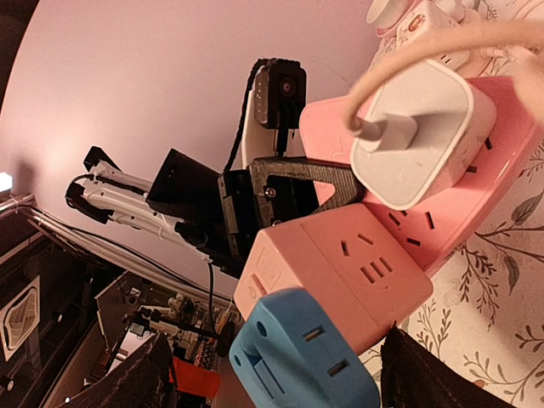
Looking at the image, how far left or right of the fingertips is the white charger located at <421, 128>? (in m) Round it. Around 0.04 metres to the right.
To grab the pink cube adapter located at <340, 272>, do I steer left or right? Right for the pink cube adapter located at <340, 272>.
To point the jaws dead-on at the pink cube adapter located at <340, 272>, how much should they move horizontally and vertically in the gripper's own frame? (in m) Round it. The in-plane displacement from the gripper axis to the pink cube adapter located at <340, 272> amounts to 0.02 metres to the right and 0.02 metres up.
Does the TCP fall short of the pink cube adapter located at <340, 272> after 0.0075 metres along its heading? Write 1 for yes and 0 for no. 1
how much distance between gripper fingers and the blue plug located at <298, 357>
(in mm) Around 24 millimetres to the blue plug located at <298, 357>.
